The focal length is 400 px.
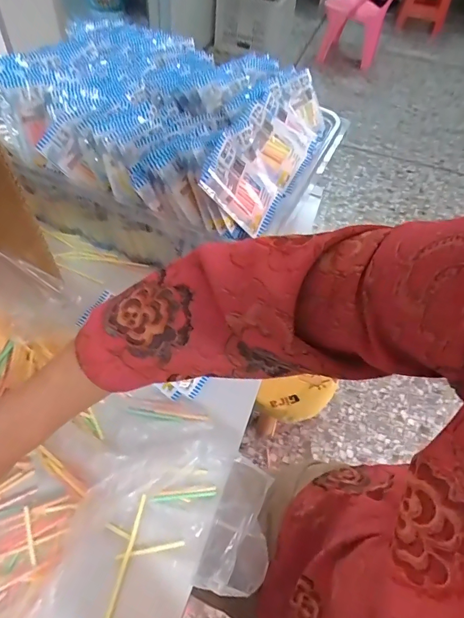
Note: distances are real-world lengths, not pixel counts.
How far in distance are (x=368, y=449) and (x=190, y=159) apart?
0.992 meters

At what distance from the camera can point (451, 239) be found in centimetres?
19.6

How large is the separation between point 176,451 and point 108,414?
8.5 cm

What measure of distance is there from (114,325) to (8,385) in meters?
0.221

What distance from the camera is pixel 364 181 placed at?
2.212 m

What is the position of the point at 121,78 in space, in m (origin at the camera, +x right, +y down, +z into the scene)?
(-0.149, -0.311, 0.546)

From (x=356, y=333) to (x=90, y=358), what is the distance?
0.621 ft

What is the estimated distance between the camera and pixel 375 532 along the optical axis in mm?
365

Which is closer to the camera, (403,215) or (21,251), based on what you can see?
(21,251)

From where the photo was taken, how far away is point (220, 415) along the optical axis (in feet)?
1.455

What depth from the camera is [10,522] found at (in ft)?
1.176

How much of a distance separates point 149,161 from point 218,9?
2.390 metres

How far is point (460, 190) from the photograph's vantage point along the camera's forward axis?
217.8 centimetres

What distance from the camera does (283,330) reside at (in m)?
0.238

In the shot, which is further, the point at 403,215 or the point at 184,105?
the point at 403,215

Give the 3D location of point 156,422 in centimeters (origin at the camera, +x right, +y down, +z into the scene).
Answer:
(-8.0, 12.0, 42.7)

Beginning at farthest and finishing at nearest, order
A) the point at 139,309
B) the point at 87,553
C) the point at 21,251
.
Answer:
the point at 21,251
the point at 87,553
the point at 139,309

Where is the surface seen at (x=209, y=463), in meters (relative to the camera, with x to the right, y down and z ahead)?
(-0.022, 0.155, 0.407)

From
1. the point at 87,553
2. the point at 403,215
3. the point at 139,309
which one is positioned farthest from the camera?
the point at 403,215

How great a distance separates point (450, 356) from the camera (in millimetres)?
208

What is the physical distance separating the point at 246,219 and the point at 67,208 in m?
0.256

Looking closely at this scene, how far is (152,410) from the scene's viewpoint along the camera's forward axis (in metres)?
0.439

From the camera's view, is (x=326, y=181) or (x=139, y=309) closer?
(x=139, y=309)
